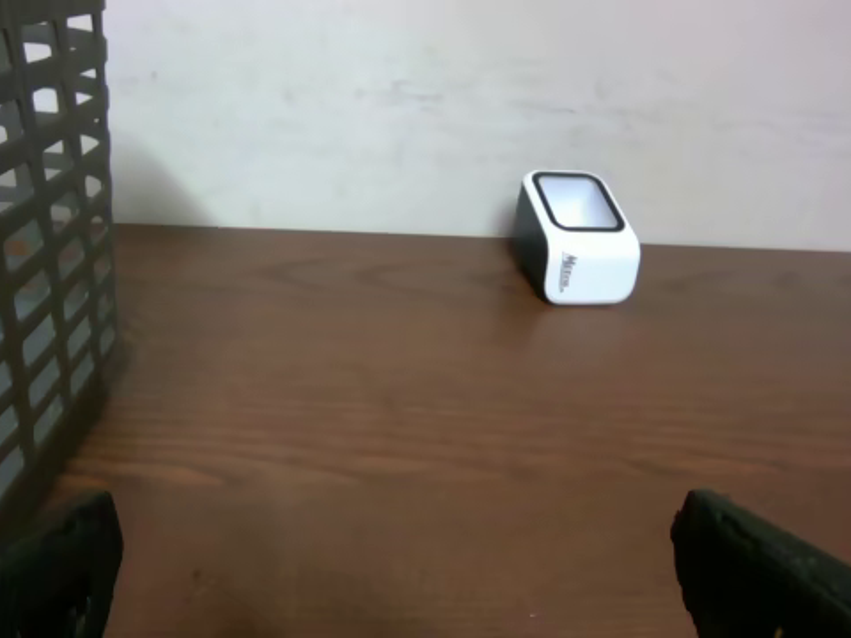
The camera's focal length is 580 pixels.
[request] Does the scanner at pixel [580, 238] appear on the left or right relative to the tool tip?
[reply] right
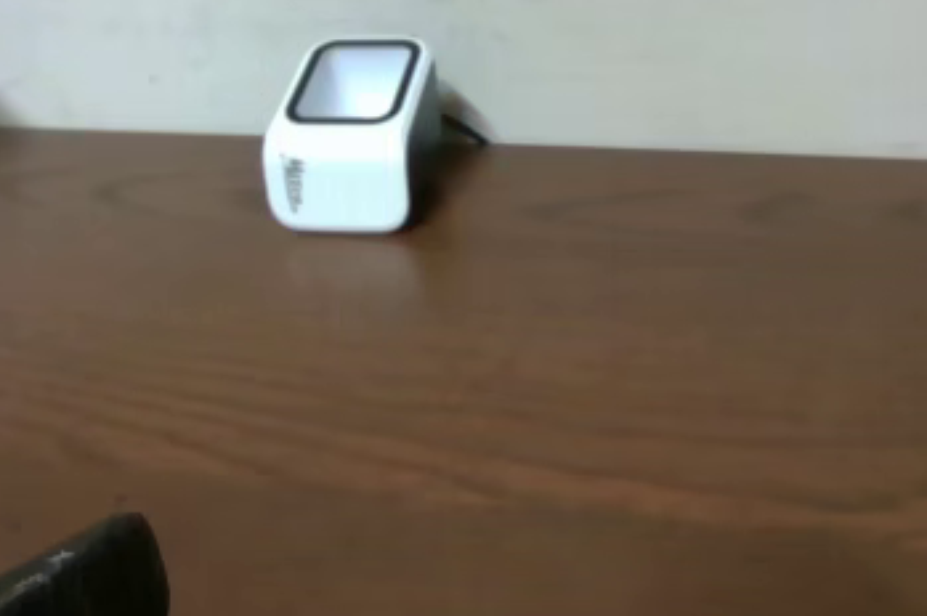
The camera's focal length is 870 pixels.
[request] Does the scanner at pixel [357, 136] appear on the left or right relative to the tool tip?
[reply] left
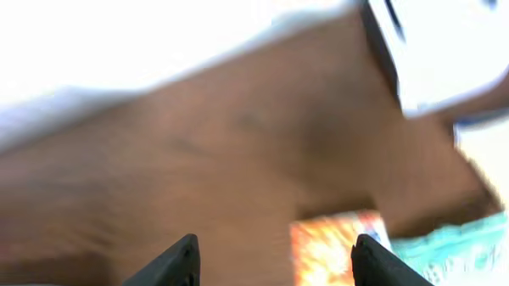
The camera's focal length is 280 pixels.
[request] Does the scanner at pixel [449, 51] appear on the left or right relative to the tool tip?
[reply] right
